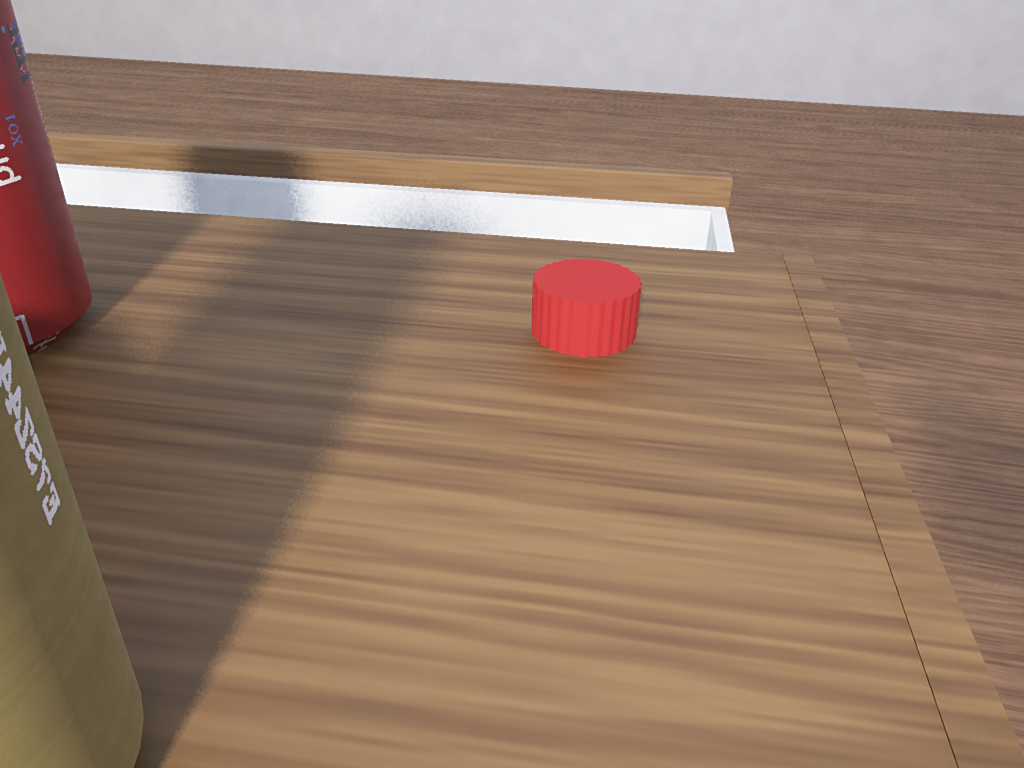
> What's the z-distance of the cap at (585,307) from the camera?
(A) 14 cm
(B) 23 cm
(B) 23 cm
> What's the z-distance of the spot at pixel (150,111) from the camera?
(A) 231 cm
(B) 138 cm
(A) 231 cm
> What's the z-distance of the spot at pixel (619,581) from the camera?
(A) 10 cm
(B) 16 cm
(B) 16 cm
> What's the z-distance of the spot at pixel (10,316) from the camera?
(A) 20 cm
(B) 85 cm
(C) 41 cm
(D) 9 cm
(D) 9 cm
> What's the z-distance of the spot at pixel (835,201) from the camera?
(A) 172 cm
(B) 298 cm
(A) 172 cm
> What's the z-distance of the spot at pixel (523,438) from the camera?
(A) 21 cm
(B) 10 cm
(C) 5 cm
(A) 21 cm
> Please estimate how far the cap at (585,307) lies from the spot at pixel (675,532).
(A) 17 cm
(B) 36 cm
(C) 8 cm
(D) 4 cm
(C) 8 cm
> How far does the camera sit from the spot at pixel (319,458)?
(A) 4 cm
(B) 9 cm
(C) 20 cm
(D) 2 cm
(C) 20 cm
